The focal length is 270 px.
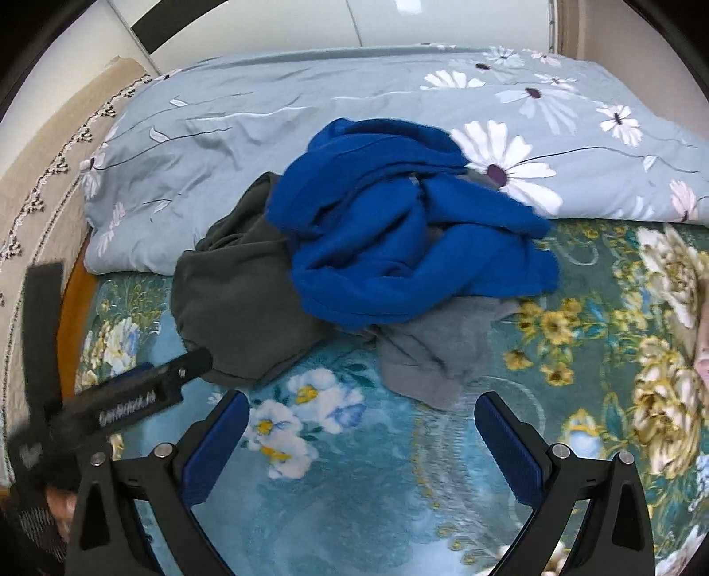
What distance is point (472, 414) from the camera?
0.863ft

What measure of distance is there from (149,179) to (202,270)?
497 millimetres

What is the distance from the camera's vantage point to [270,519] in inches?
10.66

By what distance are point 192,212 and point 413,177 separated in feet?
1.530

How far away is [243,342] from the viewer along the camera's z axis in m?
0.309

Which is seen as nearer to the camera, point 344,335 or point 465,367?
point 465,367

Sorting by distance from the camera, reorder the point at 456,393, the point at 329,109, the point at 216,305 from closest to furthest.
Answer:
1. the point at 456,393
2. the point at 216,305
3. the point at 329,109

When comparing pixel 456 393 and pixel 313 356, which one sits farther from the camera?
pixel 313 356

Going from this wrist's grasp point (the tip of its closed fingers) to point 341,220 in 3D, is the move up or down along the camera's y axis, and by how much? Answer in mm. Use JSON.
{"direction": "up", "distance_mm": 123}

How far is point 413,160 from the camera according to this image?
0.878 feet

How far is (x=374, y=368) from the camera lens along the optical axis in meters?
0.314

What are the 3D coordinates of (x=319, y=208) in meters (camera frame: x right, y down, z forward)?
(-0.039, -0.100, 0.250)

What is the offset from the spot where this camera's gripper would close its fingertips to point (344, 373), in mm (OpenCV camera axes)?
(-19, 39, 192)

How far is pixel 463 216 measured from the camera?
10.28 inches

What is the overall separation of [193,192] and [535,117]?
71.7 cm

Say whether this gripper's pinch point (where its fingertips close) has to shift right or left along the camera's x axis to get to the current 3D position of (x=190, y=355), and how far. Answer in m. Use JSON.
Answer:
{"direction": "left", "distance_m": 0.112}

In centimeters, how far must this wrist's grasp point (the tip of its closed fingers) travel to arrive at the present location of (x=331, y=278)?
11.7

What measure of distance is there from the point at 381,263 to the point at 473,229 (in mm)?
110

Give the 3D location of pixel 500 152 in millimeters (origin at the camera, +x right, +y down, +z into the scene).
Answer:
(216, -242, 324)

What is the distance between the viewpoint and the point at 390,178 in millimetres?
262

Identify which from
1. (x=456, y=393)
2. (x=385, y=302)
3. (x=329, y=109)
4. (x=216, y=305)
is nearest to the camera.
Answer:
(x=385, y=302)

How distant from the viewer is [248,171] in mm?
474

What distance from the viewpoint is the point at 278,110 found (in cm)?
48.1

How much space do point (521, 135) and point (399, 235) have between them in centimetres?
32.5

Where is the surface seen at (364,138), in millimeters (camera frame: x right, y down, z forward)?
(5, -196, 265)

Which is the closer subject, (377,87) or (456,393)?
(456,393)

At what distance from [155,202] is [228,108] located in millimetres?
299
